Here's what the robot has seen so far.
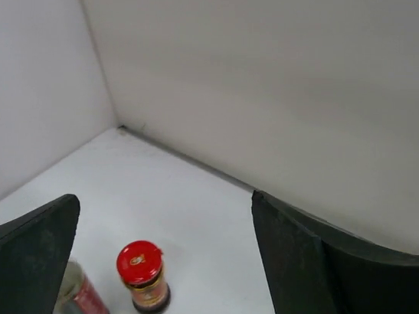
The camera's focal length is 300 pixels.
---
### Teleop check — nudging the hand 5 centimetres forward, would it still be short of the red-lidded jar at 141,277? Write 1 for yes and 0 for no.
1

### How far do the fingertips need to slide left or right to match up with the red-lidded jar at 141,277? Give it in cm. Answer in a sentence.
The off-center distance of the red-lidded jar at 141,277 from the gripper centerline is 4.1 centimetres left.

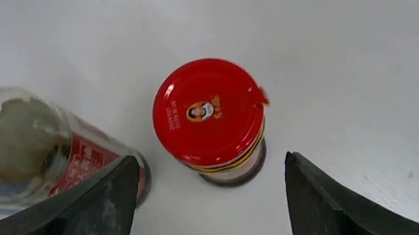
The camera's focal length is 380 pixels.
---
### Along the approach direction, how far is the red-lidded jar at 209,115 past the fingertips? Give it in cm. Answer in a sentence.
The remaining forward travel before the fingers are even with the red-lidded jar at 209,115 is 5.9 centimetres.

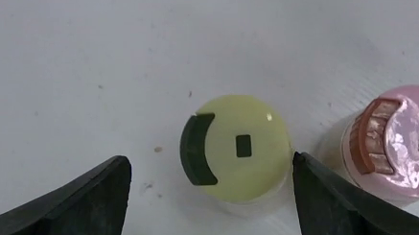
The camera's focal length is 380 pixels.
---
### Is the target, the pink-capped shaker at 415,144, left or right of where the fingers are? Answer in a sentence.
With respect to the fingers, the pink-capped shaker at 415,144 is located on the right.

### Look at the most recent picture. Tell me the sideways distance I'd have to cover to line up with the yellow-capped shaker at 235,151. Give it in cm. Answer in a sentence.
The lateral offset of the yellow-capped shaker at 235,151 from the gripper fingertips is 1.0 centimetres right.

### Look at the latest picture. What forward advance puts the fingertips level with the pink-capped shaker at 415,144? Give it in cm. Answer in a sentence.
The along-axis distance from the fingertips to the pink-capped shaker at 415,144 works out to 0.5 centimetres.

